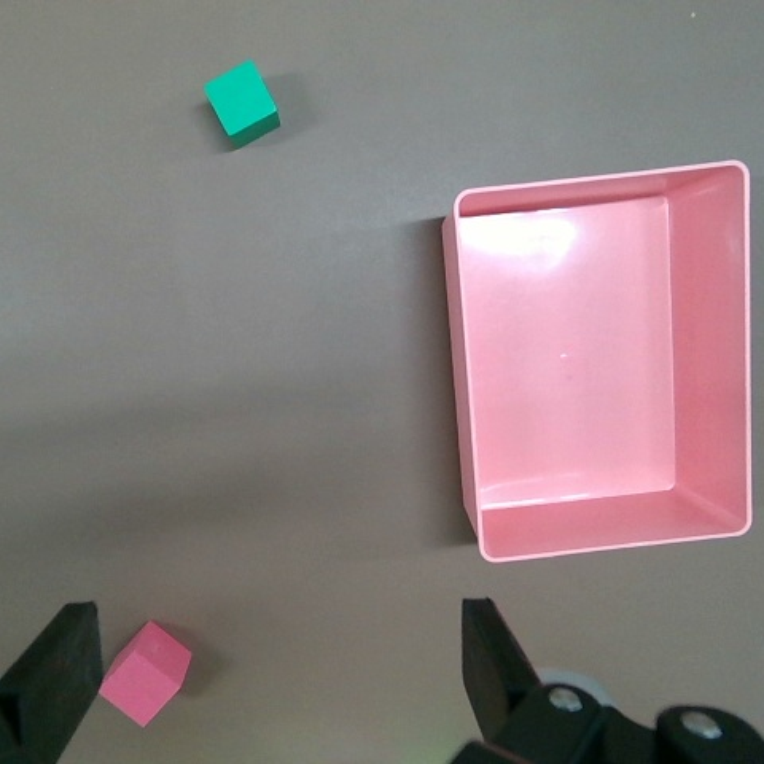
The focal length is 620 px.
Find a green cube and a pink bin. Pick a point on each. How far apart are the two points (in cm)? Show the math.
Green cube: at (242, 102), depth ≈ 53.2 cm
Pink bin: at (599, 290), depth ≈ 60.3 cm
Offset in the image plane ≈ 37.4 cm
Depth offset = 60.3 - 53.2 = 7.1 cm
Distance = √(offset in the image plane² + depth offset²) = √(37.4² + 7.1²) = 38.1 cm
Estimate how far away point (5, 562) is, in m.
0.647
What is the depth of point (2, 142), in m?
0.580
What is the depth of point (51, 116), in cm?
57.7
